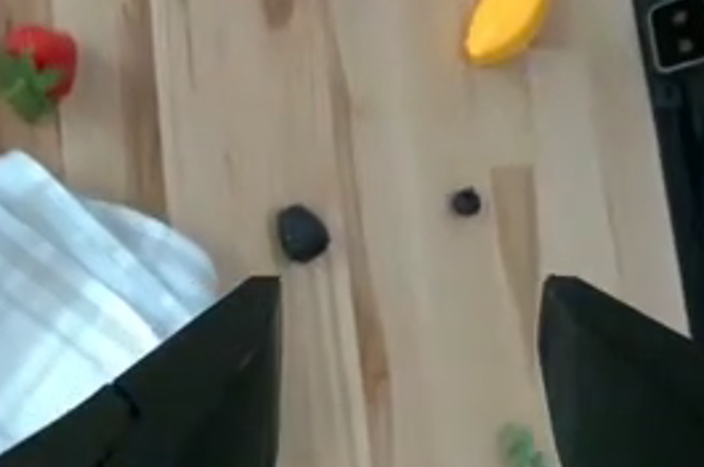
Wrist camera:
Question: Set the gripper width for the strawberry seen at (x=33, y=62): how wide is it? Measure in cm. Leave out the unit.
Answer: 3.2

Question: In this picture, how far from the camera is the strawberry seen at (x=33, y=62)? Measure in cm. Leave out the unit.
Answer: 34.2

